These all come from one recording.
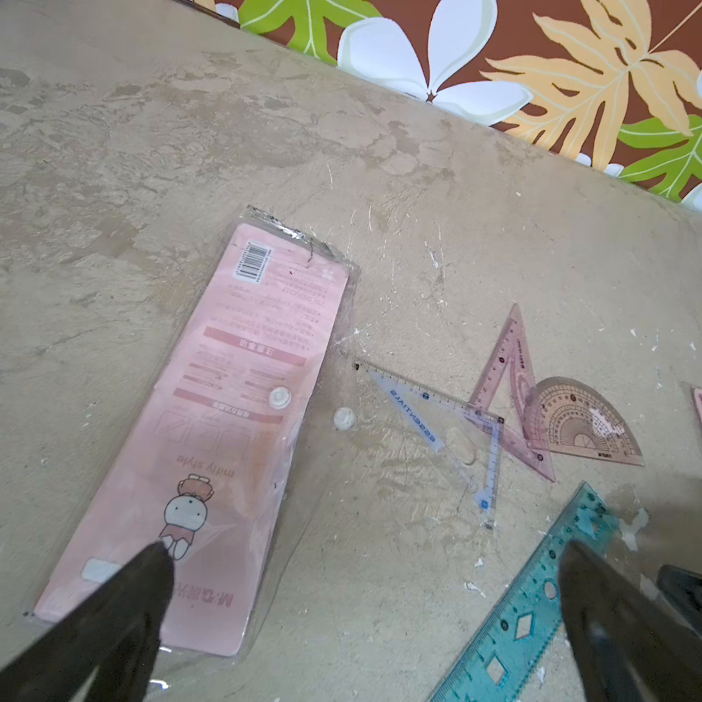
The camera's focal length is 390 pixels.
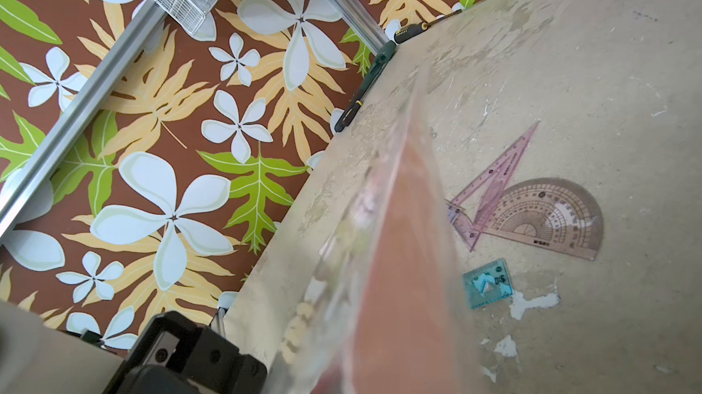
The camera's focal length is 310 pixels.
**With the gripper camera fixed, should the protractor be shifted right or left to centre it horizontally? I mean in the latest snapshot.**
left

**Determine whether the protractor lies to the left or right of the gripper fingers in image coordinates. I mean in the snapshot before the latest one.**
right

